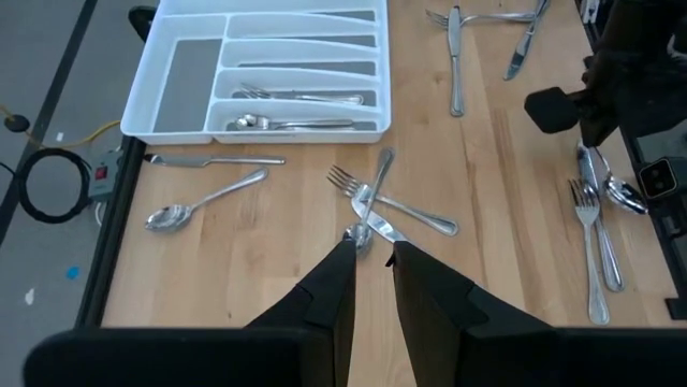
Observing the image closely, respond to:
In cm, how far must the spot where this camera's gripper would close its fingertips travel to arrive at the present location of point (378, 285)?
34.6

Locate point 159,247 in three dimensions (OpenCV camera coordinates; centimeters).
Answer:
(-25.7, 7.0, 47.5)

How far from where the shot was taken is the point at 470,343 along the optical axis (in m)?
0.06

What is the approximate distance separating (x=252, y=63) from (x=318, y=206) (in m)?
0.28

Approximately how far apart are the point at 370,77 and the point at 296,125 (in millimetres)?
138

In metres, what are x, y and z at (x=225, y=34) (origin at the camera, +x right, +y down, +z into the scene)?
(-0.195, -0.262, 0.558)

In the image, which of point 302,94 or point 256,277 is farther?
point 302,94

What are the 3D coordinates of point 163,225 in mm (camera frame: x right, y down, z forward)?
(-248, 38, 470)

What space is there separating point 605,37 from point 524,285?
0.29m

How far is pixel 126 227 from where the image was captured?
488mm

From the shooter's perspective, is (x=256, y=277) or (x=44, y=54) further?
(x=44, y=54)

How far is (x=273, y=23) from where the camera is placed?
1.915ft

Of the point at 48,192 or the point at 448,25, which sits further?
the point at 48,192

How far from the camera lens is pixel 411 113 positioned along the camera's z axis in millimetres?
537

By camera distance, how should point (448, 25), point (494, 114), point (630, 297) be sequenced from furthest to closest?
point (448, 25) > point (494, 114) > point (630, 297)

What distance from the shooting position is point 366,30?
0.59 meters

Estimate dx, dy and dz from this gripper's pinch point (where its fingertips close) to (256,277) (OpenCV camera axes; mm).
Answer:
(-128, 86, 344)

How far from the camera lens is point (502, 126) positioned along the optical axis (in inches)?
20.45

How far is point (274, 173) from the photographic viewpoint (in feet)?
1.67

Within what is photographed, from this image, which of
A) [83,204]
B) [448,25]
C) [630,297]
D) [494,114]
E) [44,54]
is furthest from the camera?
[44,54]

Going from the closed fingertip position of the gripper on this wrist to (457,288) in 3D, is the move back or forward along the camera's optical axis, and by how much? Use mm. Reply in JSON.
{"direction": "back", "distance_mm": 38}

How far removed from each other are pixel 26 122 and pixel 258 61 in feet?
3.81

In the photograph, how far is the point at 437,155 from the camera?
508 millimetres

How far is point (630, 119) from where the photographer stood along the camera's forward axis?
1.209ft

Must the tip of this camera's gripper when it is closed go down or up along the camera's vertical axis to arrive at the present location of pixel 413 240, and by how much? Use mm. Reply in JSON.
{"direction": "down", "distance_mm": 38}

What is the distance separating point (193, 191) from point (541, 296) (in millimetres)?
488

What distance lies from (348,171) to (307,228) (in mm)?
102
